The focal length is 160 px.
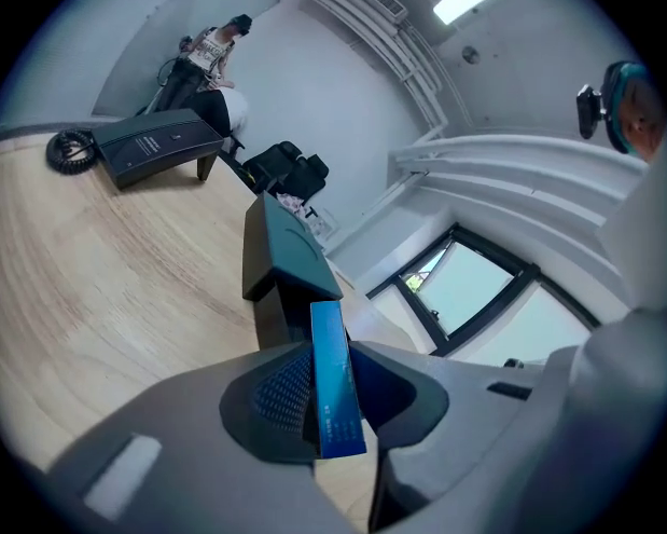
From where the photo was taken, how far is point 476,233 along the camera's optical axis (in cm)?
127.5

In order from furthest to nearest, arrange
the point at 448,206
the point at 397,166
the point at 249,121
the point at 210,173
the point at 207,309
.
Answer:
the point at 397,166, the point at 249,121, the point at 448,206, the point at 210,173, the point at 207,309

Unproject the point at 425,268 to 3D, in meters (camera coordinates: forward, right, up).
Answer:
(1.737, 1.058, -0.016)

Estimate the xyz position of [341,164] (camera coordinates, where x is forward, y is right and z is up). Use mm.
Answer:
(2062, 108, 1447)

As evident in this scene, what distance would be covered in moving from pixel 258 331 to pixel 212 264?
108 millimetres

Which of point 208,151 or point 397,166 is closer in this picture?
point 208,151

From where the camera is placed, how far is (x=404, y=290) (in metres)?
1.551

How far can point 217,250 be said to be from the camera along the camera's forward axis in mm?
210

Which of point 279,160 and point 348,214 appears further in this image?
point 348,214

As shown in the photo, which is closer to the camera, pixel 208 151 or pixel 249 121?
pixel 208 151

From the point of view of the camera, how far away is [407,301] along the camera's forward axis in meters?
1.460

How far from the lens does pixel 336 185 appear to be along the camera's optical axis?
220.3cm

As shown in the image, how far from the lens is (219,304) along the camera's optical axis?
163 millimetres

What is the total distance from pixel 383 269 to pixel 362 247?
0.490m

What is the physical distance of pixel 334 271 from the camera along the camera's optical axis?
23.57 inches

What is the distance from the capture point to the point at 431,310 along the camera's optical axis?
1547 millimetres

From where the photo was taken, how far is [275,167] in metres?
1.684

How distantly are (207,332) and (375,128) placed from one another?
274.5cm

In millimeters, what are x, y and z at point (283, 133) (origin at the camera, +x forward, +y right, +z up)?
(1718, -650, 1756)

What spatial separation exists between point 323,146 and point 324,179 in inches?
18.27

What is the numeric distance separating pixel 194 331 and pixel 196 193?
26.1 cm

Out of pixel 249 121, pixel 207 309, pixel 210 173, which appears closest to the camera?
pixel 207 309

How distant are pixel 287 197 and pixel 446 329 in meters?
2.207
